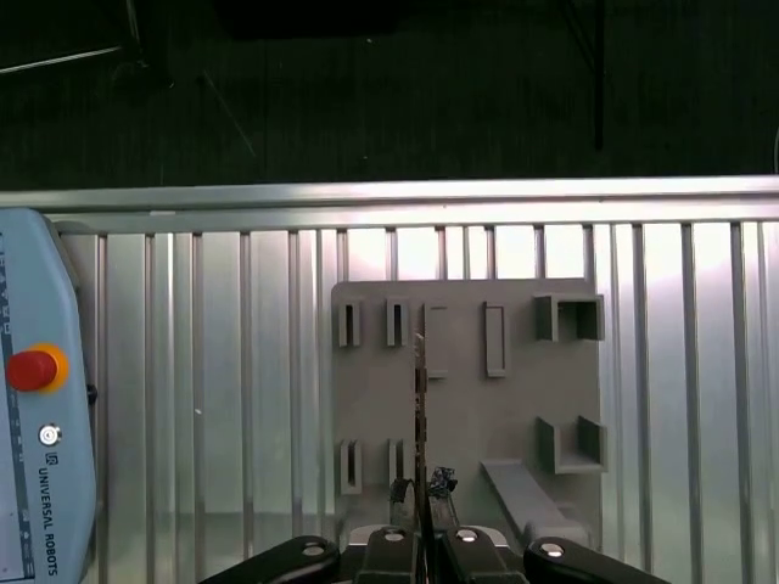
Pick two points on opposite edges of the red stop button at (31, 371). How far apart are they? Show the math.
True size ~ 2.8 cm
Opposite edges: (31, 351), (31, 391)
Size in pixels = 391 - 351 = 40 px
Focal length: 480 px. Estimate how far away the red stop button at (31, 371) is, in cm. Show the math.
Distance = focal length * true size / size in pixels = 480 * 2.8 / 40 = 33.6 cm
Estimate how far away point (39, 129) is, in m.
1.194
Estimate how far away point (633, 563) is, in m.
0.378
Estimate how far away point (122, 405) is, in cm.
38.6
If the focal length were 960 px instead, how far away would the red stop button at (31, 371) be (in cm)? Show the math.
Distance = focal length * true size / size in pixels = 960 * 2.8 / 40 = 67.2 cm
